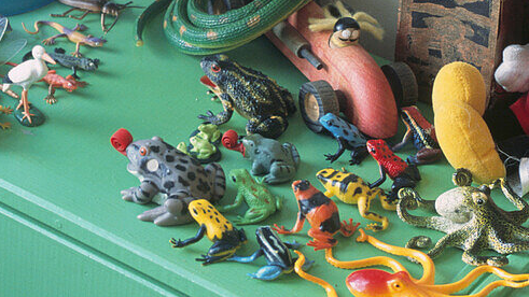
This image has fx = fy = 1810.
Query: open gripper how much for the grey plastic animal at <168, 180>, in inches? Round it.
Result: Roughly 2 inches.
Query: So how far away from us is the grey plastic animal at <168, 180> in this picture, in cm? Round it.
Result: 124 centimetres from the camera.
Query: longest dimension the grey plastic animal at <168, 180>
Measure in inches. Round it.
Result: around 3 inches
